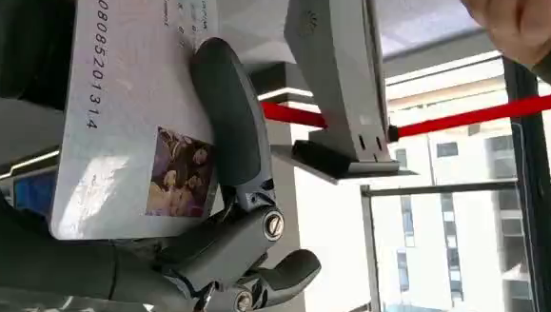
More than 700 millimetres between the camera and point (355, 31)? yes
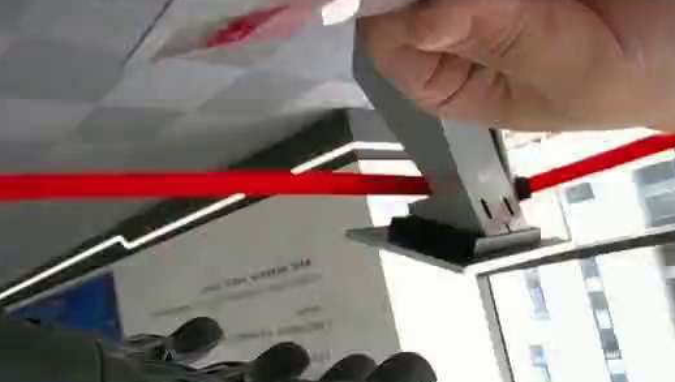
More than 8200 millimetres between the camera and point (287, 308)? no
